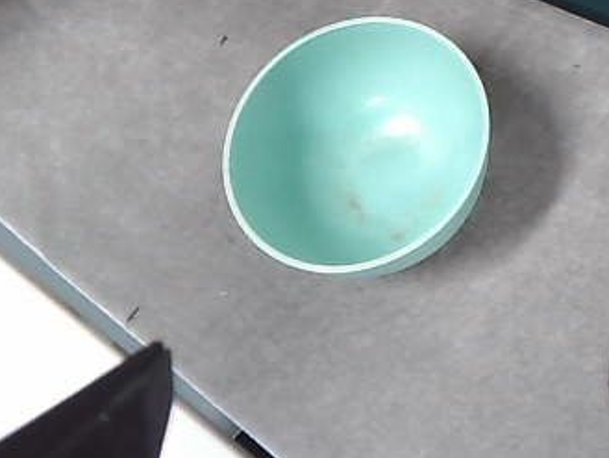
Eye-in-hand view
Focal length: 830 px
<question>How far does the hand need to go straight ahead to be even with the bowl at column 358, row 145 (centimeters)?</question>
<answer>about 28.8 centimetres</answer>
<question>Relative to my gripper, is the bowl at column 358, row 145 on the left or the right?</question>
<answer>left</answer>
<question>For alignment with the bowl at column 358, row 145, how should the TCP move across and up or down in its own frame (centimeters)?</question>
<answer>1.7 centimetres left; 6.9 centimetres down</answer>
